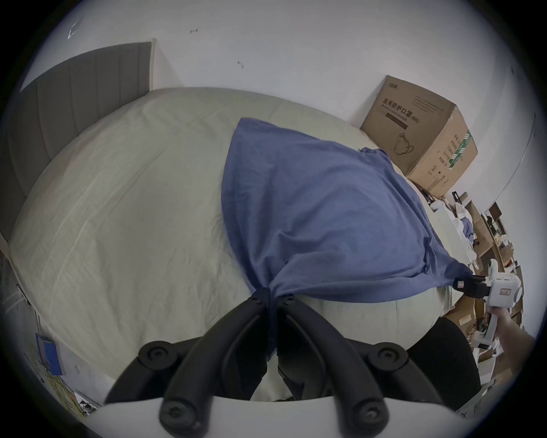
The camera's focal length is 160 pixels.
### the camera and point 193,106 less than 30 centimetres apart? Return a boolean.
False

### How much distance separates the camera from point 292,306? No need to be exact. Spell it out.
Eight centimetres

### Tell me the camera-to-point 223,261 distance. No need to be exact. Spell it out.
Seventeen centimetres

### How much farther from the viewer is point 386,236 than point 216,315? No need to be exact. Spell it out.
Eleven centimetres

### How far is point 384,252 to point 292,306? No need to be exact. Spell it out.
Twenty-two centimetres

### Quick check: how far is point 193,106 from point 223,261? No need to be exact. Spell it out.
Fifty-seven centimetres

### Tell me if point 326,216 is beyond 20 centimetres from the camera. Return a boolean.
True

